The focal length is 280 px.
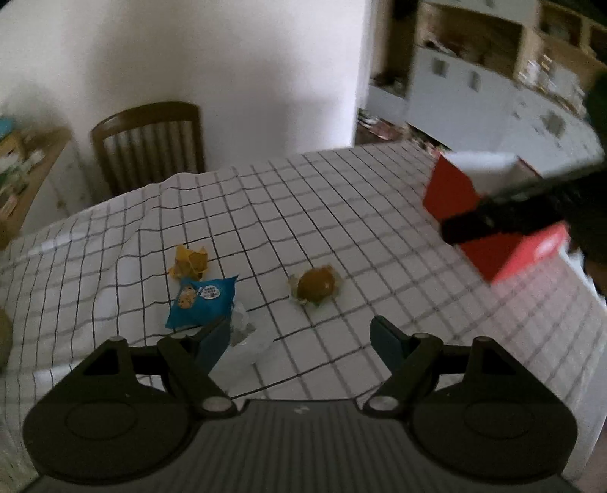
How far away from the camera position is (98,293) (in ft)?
1.044

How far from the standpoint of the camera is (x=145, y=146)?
3.114ft

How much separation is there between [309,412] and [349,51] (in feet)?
4.602

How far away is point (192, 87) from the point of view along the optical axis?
2.970 feet

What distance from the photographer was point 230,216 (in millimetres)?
446

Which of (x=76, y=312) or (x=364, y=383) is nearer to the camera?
(x=364, y=383)

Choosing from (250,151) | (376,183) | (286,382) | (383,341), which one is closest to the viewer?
(383,341)

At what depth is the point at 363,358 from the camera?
291 mm

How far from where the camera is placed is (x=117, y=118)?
2.649ft

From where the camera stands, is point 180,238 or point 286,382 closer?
point 286,382

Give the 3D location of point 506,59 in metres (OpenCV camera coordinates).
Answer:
(1.587, -1.486, 1.348)

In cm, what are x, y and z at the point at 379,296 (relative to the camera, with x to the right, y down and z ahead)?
(10.0, 5.6, 35.1)

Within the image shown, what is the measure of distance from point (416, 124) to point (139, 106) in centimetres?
237.3

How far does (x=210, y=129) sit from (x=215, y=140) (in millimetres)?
60

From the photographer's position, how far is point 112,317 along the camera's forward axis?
11.79 inches

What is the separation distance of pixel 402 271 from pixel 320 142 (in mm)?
1136

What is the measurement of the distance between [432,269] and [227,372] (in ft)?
1.013

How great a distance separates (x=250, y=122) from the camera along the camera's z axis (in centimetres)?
112.4

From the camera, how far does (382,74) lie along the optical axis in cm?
260.1

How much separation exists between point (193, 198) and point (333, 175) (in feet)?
0.895

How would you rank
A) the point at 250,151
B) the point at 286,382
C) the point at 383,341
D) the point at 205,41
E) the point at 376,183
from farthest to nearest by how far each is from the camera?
1. the point at 250,151
2. the point at 205,41
3. the point at 376,183
4. the point at 286,382
5. the point at 383,341

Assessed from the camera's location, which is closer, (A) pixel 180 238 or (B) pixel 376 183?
(A) pixel 180 238

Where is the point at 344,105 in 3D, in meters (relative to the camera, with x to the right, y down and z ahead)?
(0.217, -0.729, 1.260)
